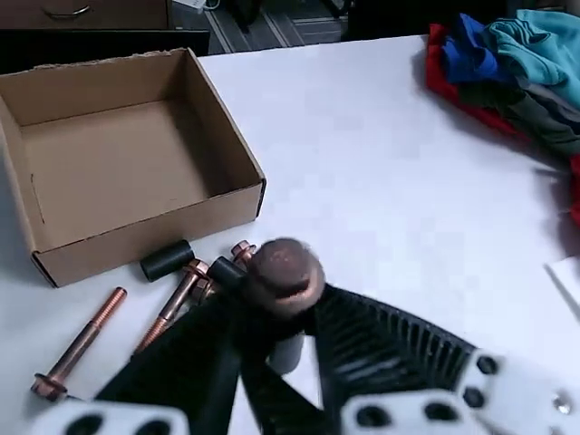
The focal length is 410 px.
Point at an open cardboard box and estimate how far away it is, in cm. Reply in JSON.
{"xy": [146, 231], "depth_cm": 26.5}
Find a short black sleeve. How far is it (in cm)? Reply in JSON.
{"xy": [168, 259], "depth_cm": 28.2}
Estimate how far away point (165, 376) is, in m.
0.09
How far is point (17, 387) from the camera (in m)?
0.24
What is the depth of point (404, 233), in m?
0.35
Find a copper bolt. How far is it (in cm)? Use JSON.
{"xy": [174, 304], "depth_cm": 27.4}
